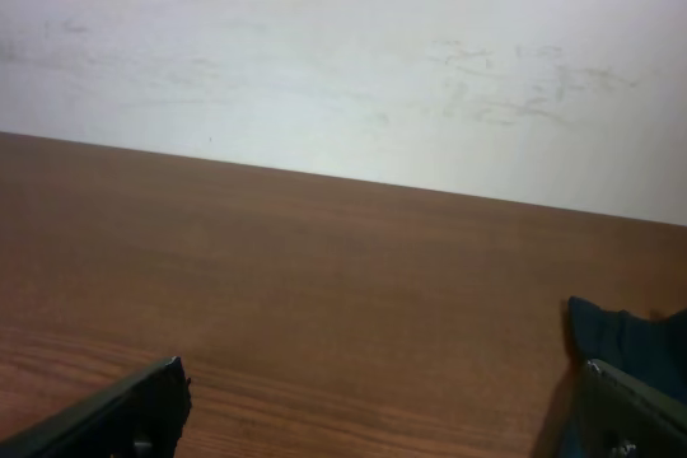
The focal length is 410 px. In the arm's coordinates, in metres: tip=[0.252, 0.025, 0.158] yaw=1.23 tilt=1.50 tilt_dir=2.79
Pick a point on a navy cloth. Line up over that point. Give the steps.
Navy cloth: pixel (671, 356)
Spot straight below the gripper: below the image
Error right in the image ~ 0.255 m
Error up in the image ~ 0.181 m
Image right, in the arm's axes = (cos(yaw), sin(yaw)) = (cos(1.23), sin(1.23)) = (0.334, 0.942)
Image up, in the arm's axes = (-sin(yaw), cos(yaw)) = (-0.942, 0.334)
Move = error right * image right + error up * image up = 0.255 * (0.334, 0.942) + 0.181 * (-0.942, 0.334) = (-0.085, 0.301) m
Goal = tip + move = (0.252, 0.025) + (-0.085, 0.301) = (0.167, 0.326) m
Distance to move = sqrt((-0.085)**2 + 0.301**2) = 0.313 m
Lined up before moving (within 0.02 m)? 0.313 >= 0.02, so no
